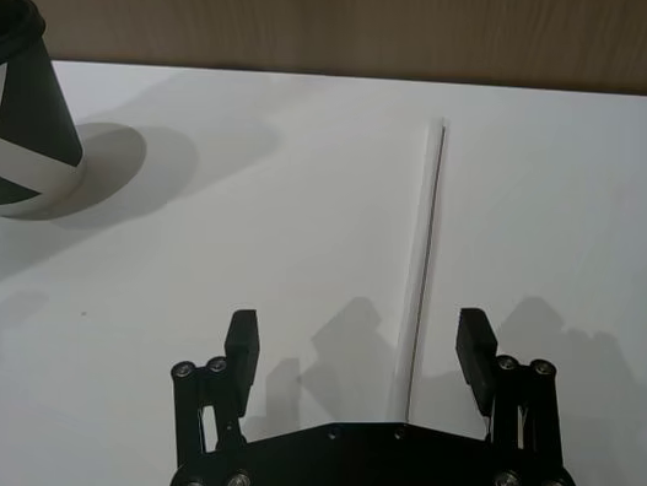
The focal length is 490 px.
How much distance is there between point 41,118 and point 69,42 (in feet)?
0.605

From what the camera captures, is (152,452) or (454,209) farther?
(454,209)

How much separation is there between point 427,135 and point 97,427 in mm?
239

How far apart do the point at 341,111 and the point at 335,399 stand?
208 millimetres

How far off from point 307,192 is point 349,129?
0.217 ft

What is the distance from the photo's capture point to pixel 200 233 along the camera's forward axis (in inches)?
10.14

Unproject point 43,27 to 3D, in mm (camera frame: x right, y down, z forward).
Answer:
(-138, -107, 234)

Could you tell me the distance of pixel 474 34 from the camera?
31.3 cm

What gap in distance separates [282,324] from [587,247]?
153 millimetres

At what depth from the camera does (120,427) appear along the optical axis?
0.614 ft

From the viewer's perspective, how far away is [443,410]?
7.29 inches

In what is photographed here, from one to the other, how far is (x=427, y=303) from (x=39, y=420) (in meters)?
0.166

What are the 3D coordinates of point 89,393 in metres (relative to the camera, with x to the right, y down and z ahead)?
(-0.095, 0.061, 0.198)

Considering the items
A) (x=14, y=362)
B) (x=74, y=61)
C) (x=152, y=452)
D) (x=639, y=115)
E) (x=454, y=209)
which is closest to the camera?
(x=152, y=452)

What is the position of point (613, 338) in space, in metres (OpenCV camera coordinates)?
(0.121, 0.040, 0.202)

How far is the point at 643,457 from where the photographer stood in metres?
0.169

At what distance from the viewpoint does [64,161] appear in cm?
27.4

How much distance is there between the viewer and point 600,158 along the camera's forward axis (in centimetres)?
28.2

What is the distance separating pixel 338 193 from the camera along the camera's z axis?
0.274m

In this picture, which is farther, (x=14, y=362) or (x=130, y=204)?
(x=130, y=204)

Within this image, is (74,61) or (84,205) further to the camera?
(74,61)

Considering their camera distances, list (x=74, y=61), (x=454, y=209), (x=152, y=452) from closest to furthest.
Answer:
(x=152, y=452), (x=454, y=209), (x=74, y=61)

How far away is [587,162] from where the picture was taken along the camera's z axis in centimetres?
28.0
